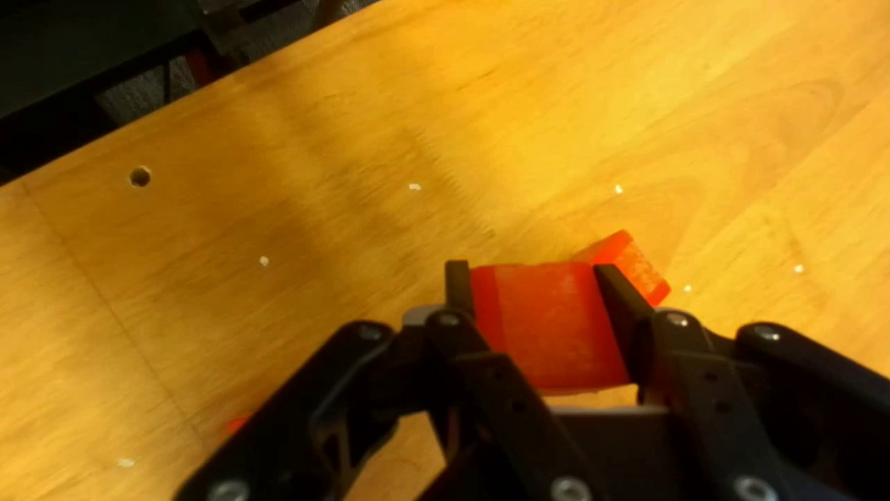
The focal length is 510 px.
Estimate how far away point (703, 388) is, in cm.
9.4
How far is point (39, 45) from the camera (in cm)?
23.7
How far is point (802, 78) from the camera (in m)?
0.34
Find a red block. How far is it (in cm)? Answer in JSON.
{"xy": [553, 327], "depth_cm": 14.5}
